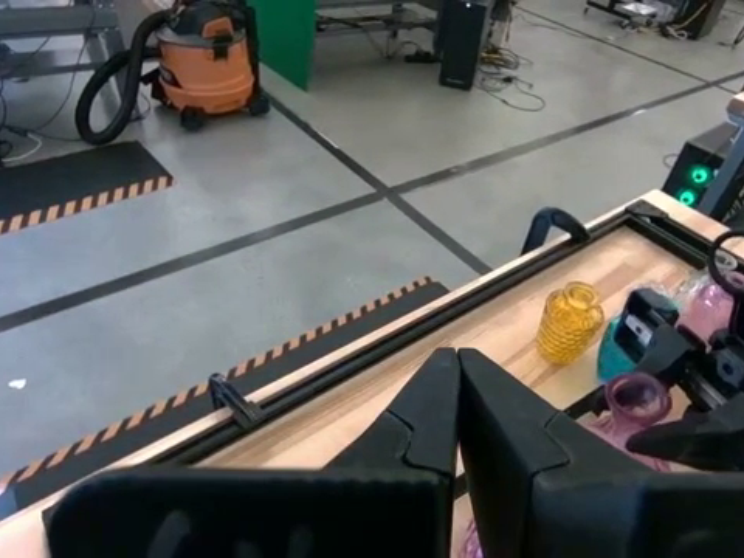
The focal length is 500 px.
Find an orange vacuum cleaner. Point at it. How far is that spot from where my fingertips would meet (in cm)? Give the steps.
Where the fingertips would meet: at (462, 370), depth ≈ 11.0 cm
Orange vacuum cleaner: at (203, 82), depth ≈ 268.6 cm
Forward = object depth − fingertip depth = 268.6 − 11.0 = 257.6 cm
Right of the fingertips ≈ -115.0 cm
Down from the fingertips ≈ -109.6 cm
Total distance = √(forward² + right² + down²) = √(257.6² + (-115.0)² + (-109.6)²) = 302.6 cm
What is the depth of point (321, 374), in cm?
57.8
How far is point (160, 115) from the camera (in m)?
2.820
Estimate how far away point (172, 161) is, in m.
2.488
